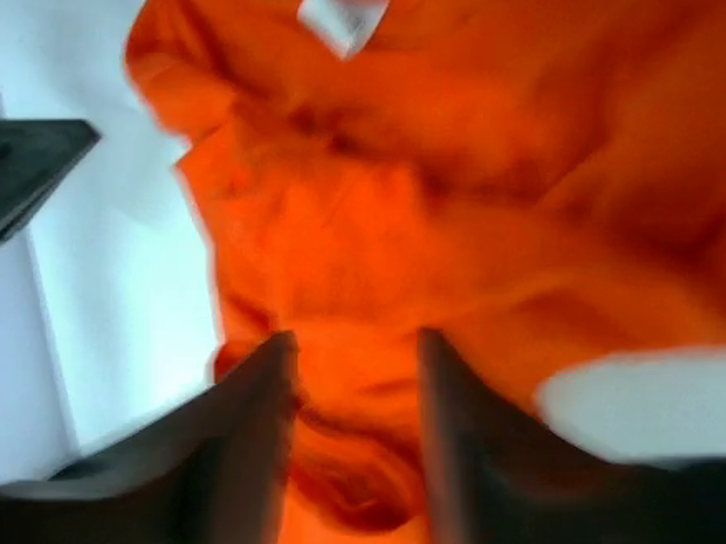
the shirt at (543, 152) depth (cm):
18
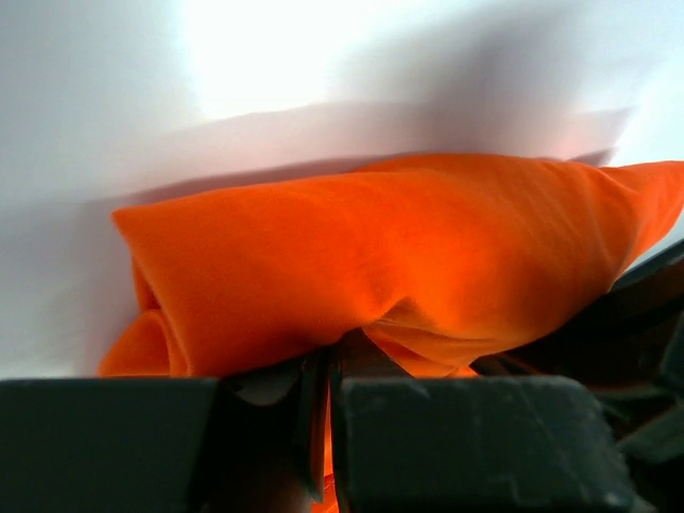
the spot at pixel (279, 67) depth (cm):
9
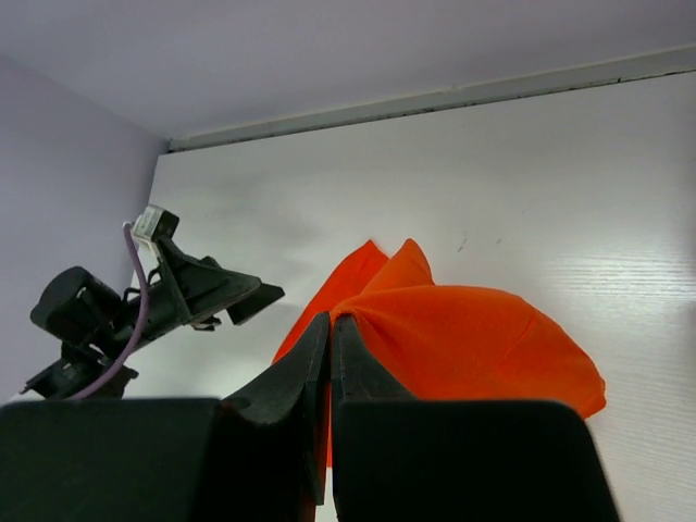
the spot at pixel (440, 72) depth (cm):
57
